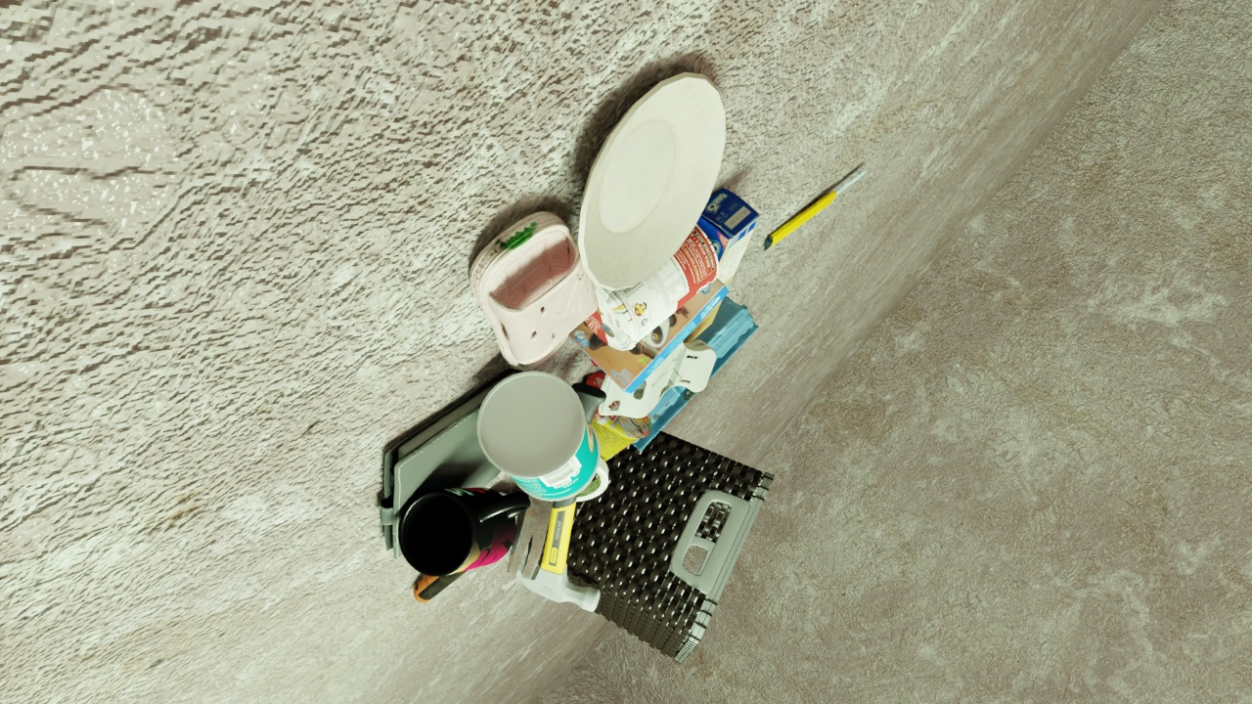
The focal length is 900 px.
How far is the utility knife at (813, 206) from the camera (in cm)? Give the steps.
Edge pixels: (763, 247), (865, 168)
Real size parallel to the image plane ~ 18.1 cm
Size in the image = sqrt((865 - 763)**2 + (247 - 168)**2) = 129 px
Depth = focal length * real size / size in the image = 900 * 18.1 / 129 = 126.3 cm
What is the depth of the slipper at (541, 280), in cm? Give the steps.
Edge pixels: (506, 228), (560, 347)
Real size parallel to the image plane ~ 11.2 cm
Size in the image = sqrt((560 - 506)**2 + (347 - 228)**2) = 131 px
Depth = focal length * real size / size in the image = 900 * 11.2 / 131 = 76.9 cm
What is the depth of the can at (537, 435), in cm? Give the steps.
Edge pixels: (539, 372), (540, 500)
Real size parallel to the image plane ~ 12.6 cm
Size in the image = sqrt((540 - 539)**2 + (500 - 372)**2) = 128 px
Depth = focal length * real size / size in the image = 900 * 12.6 / 128 = 88.6 cm
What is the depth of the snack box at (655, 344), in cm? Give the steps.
Edge pixels: (613, 381), (719, 281)
Real size parallel to the image plane ~ 15.2 cm
Size in the image = sqrt((719 - 613)**2 + (381 - 281)**2) = 146 px
Depth = focal length * real size / size in the image = 900 * 15.2 / 146 = 93.7 cm
